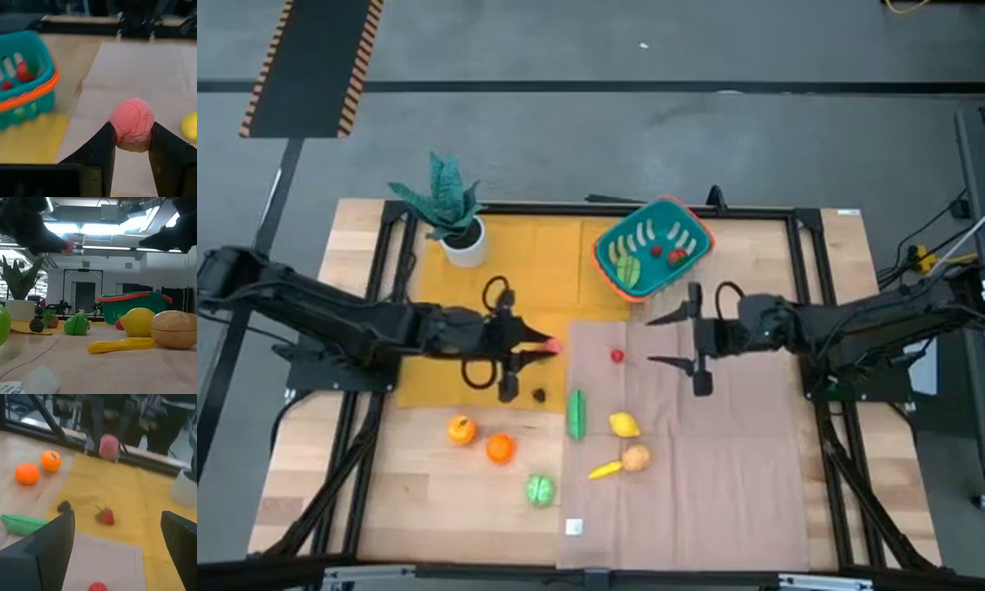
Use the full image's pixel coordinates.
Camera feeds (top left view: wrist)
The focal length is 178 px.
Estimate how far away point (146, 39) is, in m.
0.564
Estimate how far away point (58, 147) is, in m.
0.280
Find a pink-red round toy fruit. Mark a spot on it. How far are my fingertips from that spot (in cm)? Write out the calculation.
Where the fingertips would meet: at (132, 131), depth ≈ 11.0 cm
Pink-red round toy fruit: at (131, 127), depth ≈ 9.3 cm
Ahead = object depth − fingertip depth = 9.3 − 11.0 = -1.7 cm
Right of the fingertips ≈ -0.2 cm
Down from the fingertips ≈ -0.5 cm
Distance = √(ahead² + right² + down²) = √((-1.7)² + (-0.2)² + (-0.5)²) = 1.8 cm
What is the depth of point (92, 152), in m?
0.068
